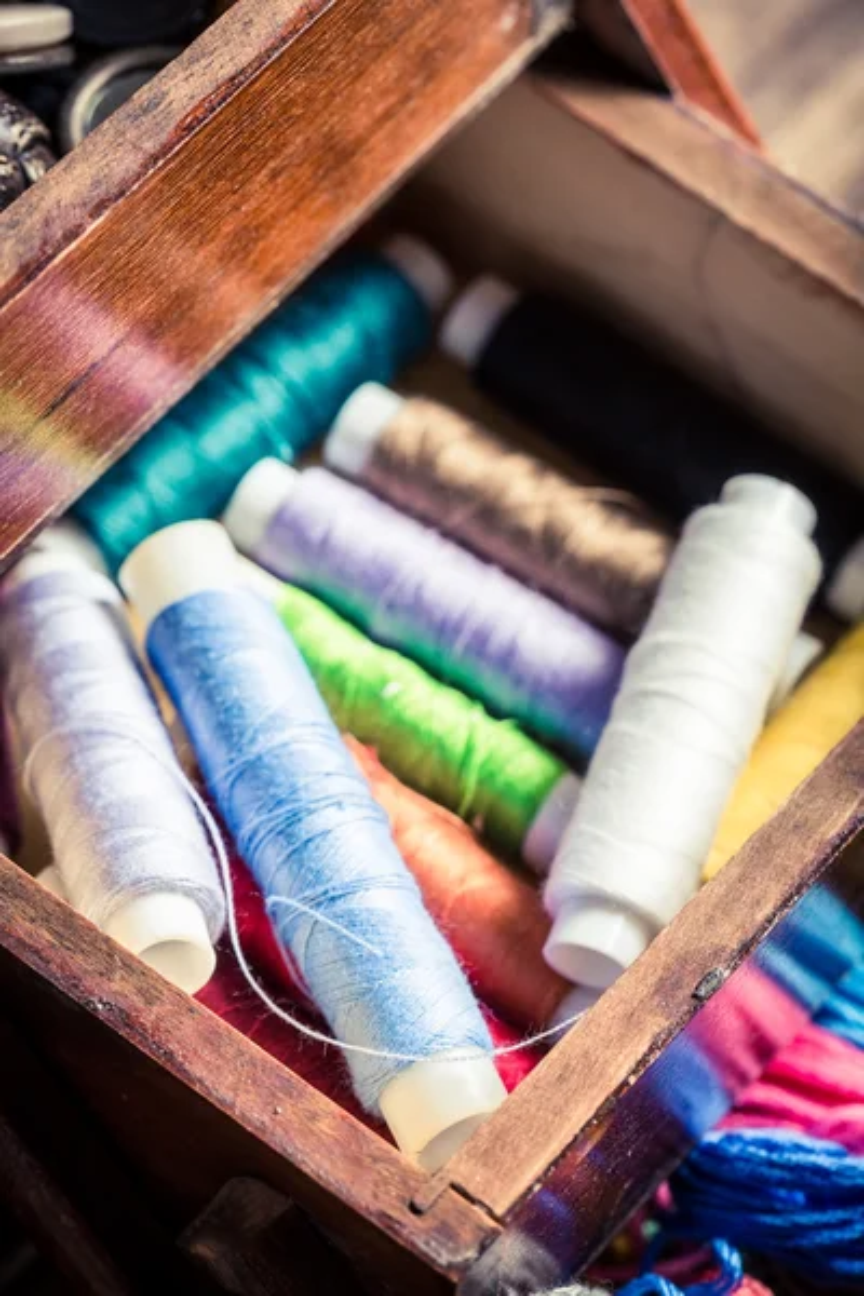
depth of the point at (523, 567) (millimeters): 299
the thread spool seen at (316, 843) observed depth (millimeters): 264
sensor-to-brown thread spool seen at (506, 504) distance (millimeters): 299
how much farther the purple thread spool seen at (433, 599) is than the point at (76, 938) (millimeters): 48
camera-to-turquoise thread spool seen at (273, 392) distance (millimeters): 304
